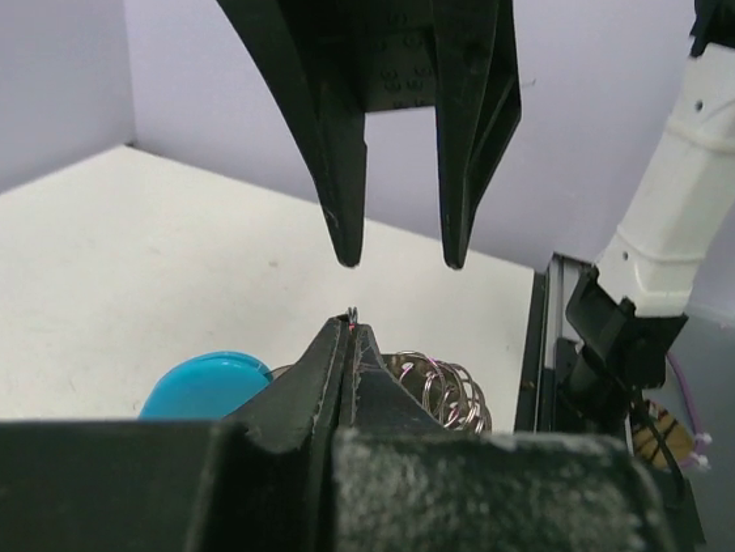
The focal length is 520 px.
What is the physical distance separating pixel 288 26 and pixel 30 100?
0.691 m

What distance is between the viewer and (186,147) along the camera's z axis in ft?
2.890

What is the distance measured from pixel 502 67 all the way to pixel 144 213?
23.89 inches

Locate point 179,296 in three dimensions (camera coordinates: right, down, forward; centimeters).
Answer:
(-20.6, 2.2, 56.4)

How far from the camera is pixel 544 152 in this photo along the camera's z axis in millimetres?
697

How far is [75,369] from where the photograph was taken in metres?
0.458

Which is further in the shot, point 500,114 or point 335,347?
point 500,114

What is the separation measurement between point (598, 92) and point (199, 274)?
0.538 metres

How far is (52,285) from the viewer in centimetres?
54.5

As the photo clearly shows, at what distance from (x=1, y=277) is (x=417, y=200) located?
54.1cm

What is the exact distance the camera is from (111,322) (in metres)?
0.513

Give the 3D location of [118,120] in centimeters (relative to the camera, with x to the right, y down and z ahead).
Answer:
(-41.6, -25.9, 85.0)

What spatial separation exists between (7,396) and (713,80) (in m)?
0.579

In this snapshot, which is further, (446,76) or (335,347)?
(446,76)

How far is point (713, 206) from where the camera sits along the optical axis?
1.188 feet

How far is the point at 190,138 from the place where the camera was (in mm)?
869

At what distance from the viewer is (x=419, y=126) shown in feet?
2.397

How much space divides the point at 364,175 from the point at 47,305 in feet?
1.445

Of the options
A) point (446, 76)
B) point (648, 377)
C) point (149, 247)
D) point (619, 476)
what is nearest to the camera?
point (619, 476)

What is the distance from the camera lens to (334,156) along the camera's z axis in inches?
7.89

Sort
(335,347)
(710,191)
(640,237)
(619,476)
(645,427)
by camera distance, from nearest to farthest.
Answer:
(619,476), (335,347), (710,191), (640,237), (645,427)

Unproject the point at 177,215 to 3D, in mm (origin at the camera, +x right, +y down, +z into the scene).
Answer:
(-260, -83, 701)

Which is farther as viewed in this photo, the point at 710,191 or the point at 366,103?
the point at 710,191
